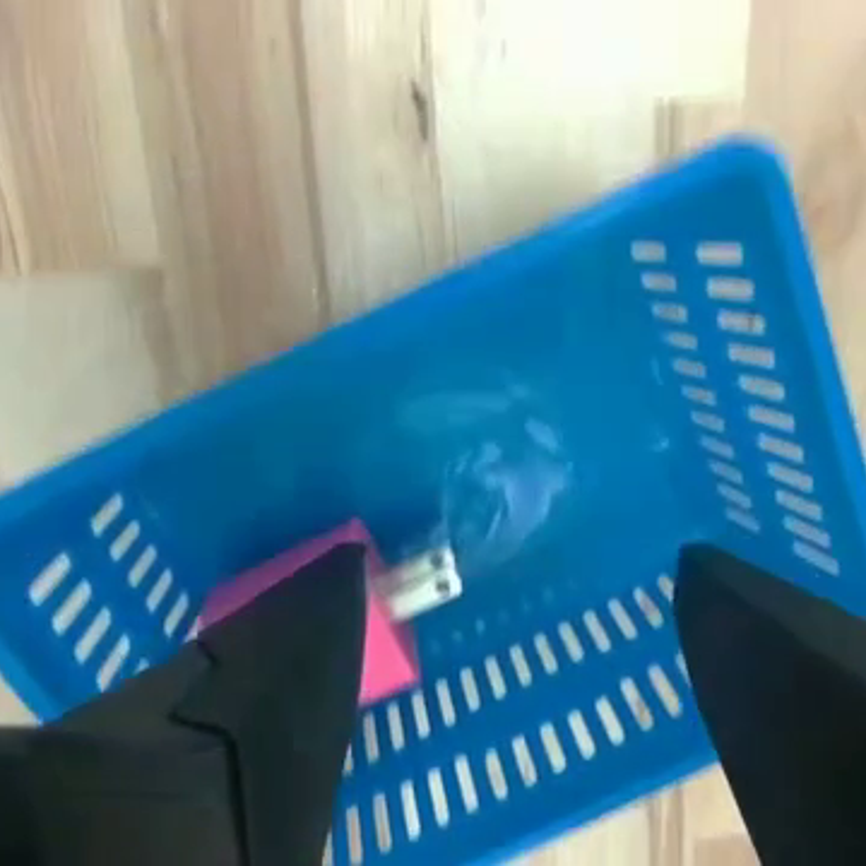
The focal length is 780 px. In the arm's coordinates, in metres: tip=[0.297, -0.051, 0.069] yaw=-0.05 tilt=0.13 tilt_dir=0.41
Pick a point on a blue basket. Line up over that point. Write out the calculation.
Blue basket: pixel (573, 412)
Spot straight below the gripper: (457, 414)
Offset right in the picture: about 0.028 m
Offset up in the picture: about -0.001 m
Picture right, in the arm's axes = (cos(yaw), sin(yaw)) = (cos(-0.05), sin(-0.05)) = (0.999, -0.050)
Picture up, in the arm's axes = (-sin(yaw), cos(yaw)) = (0.050, 0.999)
Move = offset right * picture right + offset up * picture up = 0.028 * (0.999, -0.050) + (-0.001) * (0.050, 0.999) = (0.028, -0.002) m
Target = tip + move = (0.297, -0.051) + (0.028, -0.002) = (0.325, -0.053) m
Length of the move = sqrt(0.028^2 + (-0.002)^2) = 0.028 m
Lined up before the move (within 0.02 m)? 0.028 >= 0.02, so no
